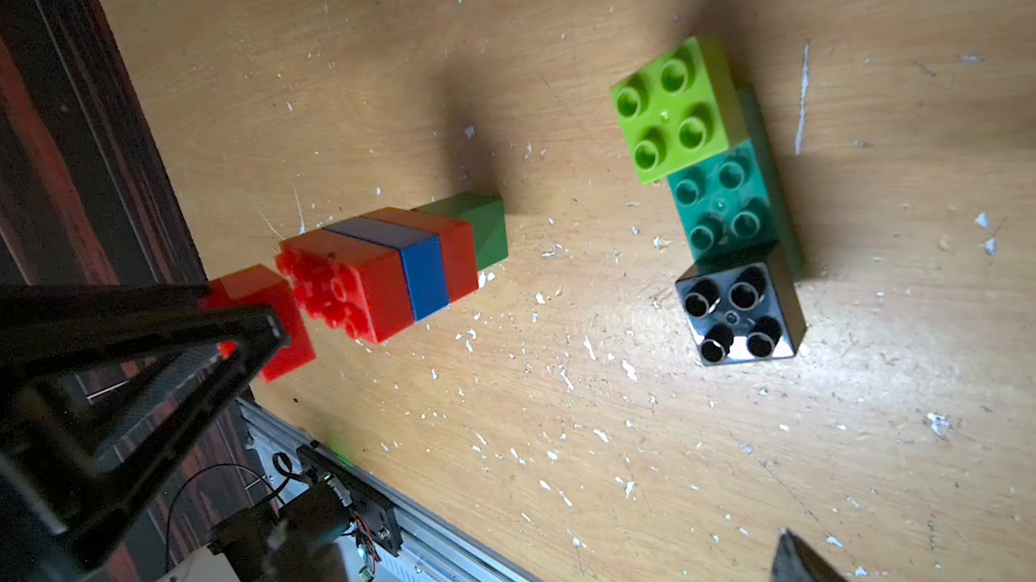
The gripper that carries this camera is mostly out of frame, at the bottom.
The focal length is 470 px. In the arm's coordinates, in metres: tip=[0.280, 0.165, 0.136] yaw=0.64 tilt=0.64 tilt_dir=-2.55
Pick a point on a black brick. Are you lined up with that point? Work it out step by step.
Black brick: at (738, 314)
Where the gripper would land if lowered straight down: (709, 364)
Error right in the picture ≈ 0.006 m
Error up in the picture ≈ 0.019 m
Picture right, in the arm's axes = (cos(yaw), sin(yaw)) = (cos(0.64), sin(0.64)) = (0.802, 0.597)
Picture up, in the arm's axes = (-sin(yaw), cos(yaw)) = (-0.597, 0.802)
Move = error right · picture right + error up · picture up = 0.006 · (0.802, 0.597) + 0.019 · (-0.597, 0.802) = (-0.007, 0.019) m
Goal = tip + move = (0.280, 0.165) + (-0.007, 0.019) = (0.273, 0.184) m
Distance to move = √((-0.007)² + 0.019²) = 0.02025 m
Lined up (within 0.02 m)? 0.02025 ≥ 0.02, so no
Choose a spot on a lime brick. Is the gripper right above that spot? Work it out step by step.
Lime brick: at (674, 106)
Where the gripper would land if lowered straight down: (709, 364)
Error right in the picture ≈ -0.023 m
Error up in the picture ≈ 0.077 m
Picture right, in the arm's axes = (cos(yaw), sin(yaw)) = (cos(0.64), sin(0.64)) = (0.802, 0.597)
Picture up, in the arm's axes = (-sin(yaw), cos(yaw)) = (-0.597, 0.802)
Move = error right · picture right + error up · picture up = -0.023 · (0.802, 0.597) + 0.077 · (-0.597, 0.802) = (-0.064, 0.048) m
Goal = tip + move = (0.280, 0.165) + (-0.064, 0.048) = (0.216, 0.213) m
Distance to move = √((-0.064)² + 0.048²) = 0.080 m
Lined up (within 0.02 m)? 0.080 ≥ 0.02, so no
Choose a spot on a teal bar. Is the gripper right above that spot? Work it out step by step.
Teal bar: at (734, 200)
Where the gripper would land if lowered straight down: (709, 364)
Error right in the picture ≈ -0.006 m (as if seen from straight overhead; perspective puts the point's pixel right of the landing spot)
Error up in the picture ≈ 0.048 m
Picture right, in the arm's axes = (cos(yaw), sin(yaw)) = (cos(0.64), sin(0.64)) = (0.802, 0.597)
Picture up, in the arm's axes = (-sin(yaw), cos(yaw)) = (-0.597, 0.802)
Move = error right · picture right + error up · picture up = -0.006 · (0.802, 0.597) + 0.048 · (-0.597, 0.802) = (-0.033, 0.035) m
Goal = tip + move = (0.280, 0.165) + (-0.033, 0.035) = (0.247, 0.200) m
Distance to move = √((-0.033)² + 0.035²) = 0.048 m
Lined up (within 0.02 m)? 0.048 ≥ 0.02, so no
